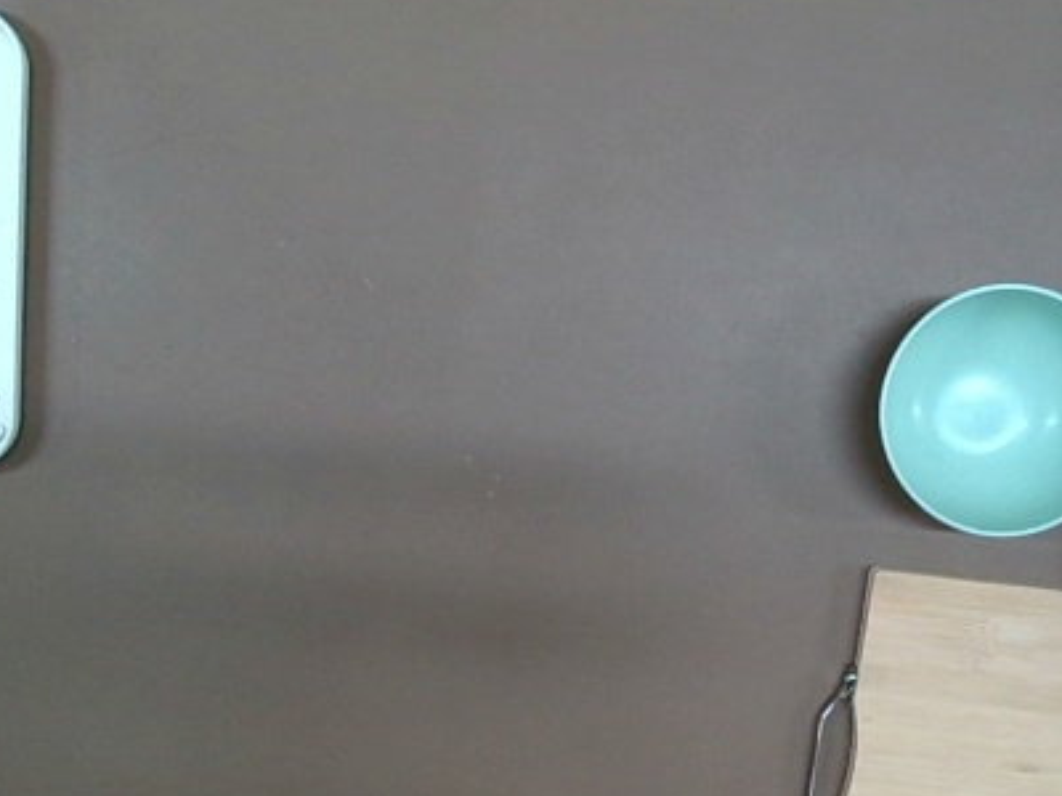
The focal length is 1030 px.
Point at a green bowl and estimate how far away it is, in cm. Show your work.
Location: (1007, 396)
Edges: (1006, 285), (1006, 534)
Apparent span = 534 - 285 = 249 px
Real span ≈ 13.4 cm
Depth = focal length * real span / apparent span = 1030 * 13.4 / 249 = 55.4 cm
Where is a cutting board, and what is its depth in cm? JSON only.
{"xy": [1020, 720], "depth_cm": 59.8}
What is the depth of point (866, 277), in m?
0.585
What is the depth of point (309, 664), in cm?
61.2
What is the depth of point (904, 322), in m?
0.587
